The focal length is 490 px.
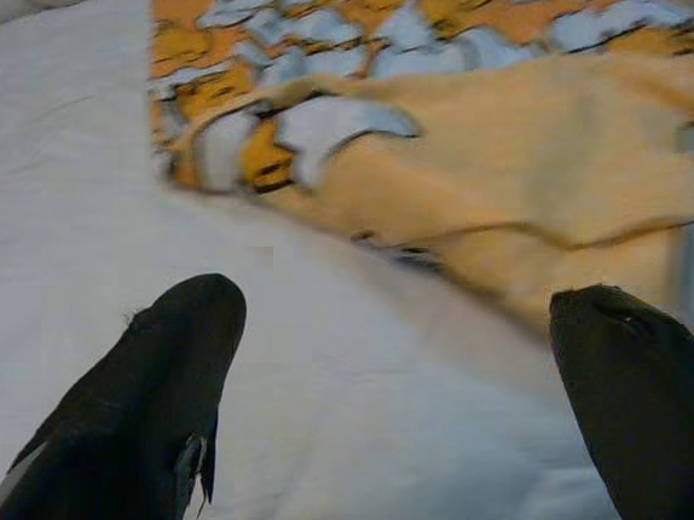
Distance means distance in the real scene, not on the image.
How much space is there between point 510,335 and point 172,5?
33.37 inches

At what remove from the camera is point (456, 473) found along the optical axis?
268mm

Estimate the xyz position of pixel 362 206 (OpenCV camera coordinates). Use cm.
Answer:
(1.0, -3.5, 32.7)

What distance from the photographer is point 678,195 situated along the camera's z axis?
0.27 meters

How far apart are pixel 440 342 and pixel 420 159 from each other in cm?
11.9

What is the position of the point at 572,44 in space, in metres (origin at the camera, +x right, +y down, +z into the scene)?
(0.220, -0.211, 0.480)

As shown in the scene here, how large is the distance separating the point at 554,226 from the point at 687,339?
204 millimetres

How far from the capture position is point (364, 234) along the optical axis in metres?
0.34

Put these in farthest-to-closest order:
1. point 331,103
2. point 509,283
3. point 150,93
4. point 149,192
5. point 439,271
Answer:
point 150,93, point 149,192, point 331,103, point 439,271, point 509,283

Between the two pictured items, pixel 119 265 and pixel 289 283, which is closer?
pixel 289 283

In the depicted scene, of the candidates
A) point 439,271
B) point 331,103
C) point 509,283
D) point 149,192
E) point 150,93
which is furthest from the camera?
point 150,93

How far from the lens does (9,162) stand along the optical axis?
0.58 metres

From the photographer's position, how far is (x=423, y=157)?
32.3 cm

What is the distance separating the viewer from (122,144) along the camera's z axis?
21.62 inches

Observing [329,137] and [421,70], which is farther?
[421,70]

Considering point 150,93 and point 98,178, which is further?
point 150,93

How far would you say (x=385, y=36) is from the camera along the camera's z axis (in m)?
0.58

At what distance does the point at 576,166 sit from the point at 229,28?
58.7cm

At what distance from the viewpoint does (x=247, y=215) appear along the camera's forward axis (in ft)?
1.34

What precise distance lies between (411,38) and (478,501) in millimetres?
483

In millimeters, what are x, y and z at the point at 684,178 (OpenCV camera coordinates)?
(191, -46, 276)

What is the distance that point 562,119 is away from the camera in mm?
359

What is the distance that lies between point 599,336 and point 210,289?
0.231ft
